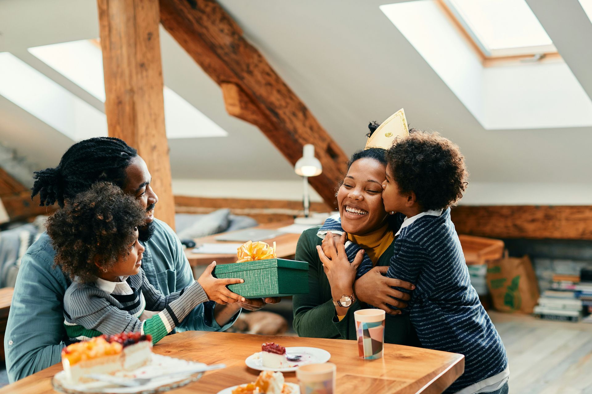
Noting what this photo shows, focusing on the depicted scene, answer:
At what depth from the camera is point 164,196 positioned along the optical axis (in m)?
3.17

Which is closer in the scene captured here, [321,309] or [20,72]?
[321,309]

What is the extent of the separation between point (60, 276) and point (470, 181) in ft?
11.5

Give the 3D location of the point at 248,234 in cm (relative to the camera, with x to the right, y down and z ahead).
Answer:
(-32, 25, 379)

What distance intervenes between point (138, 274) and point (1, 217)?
16.1 ft

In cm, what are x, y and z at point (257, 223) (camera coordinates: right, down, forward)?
(-34, 23, 511)

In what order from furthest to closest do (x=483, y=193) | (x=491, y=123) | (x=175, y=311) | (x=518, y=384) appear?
(x=483, y=193) → (x=491, y=123) → (x=518, y=384) → (x=175, y=311)

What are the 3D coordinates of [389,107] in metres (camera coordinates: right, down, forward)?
(0.63, -0.60, 3.89)

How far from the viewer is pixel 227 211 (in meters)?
4.93

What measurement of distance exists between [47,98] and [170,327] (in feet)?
14.9

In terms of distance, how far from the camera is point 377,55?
3420mm

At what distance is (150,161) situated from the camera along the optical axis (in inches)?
122

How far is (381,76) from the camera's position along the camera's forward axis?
3.60 meters

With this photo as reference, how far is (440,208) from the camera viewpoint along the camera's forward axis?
1628mm

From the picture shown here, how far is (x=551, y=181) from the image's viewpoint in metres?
4.12

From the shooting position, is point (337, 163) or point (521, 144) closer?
point (521, 144)

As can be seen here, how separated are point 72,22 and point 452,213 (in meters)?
3.16

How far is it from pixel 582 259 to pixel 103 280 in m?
3.99

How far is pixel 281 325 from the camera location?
165 inches

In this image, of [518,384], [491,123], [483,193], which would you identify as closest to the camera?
[518,384]

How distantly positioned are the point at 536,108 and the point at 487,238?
1.33m

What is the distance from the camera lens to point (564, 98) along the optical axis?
3.49 metres

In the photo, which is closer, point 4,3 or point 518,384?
point 518,384
